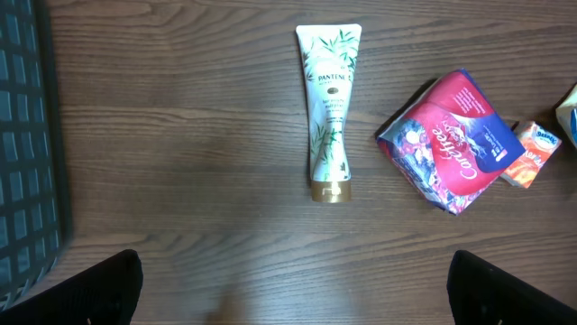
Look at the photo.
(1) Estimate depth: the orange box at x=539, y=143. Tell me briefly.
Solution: Looks like 0.365 metres.
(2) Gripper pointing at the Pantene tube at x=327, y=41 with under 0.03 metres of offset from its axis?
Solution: no
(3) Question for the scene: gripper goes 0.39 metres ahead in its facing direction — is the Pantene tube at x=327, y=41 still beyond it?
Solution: no
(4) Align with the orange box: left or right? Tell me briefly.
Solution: Easy: right.
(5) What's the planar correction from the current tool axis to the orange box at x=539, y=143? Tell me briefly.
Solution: Go 0.315 metres right and 0.065 metres down.
